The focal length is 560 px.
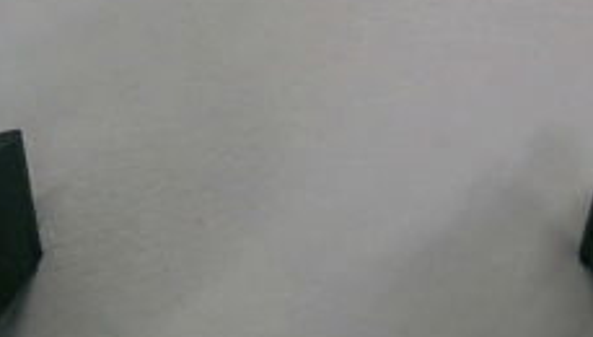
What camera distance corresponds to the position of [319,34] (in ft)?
0.376

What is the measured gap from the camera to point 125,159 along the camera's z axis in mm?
102

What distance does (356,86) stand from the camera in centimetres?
11.0

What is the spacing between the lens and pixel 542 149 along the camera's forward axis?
10.8 cm

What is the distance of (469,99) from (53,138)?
8.0cm

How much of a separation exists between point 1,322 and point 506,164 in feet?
0.302

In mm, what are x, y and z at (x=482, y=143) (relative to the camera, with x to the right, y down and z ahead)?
(35, -5, 107)

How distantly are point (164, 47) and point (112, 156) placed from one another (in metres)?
0.025

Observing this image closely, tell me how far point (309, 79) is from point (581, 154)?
2.10 inches

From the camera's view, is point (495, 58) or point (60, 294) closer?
point (60, 294)

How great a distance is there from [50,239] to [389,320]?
0.194 ft

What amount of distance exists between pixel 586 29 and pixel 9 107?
0.118 metres

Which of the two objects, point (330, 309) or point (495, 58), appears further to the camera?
point (495, 58)

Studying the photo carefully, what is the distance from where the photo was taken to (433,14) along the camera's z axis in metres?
0.119

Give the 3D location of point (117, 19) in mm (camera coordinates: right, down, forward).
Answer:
(-37, -30, 113)

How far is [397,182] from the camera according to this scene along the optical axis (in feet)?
0.338

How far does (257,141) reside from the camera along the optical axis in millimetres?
105

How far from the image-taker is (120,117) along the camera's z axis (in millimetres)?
105

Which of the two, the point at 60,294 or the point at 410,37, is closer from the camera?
the point at 60,294

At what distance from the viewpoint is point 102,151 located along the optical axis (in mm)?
102

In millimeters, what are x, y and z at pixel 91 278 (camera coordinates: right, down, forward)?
(-34, 18, 93)
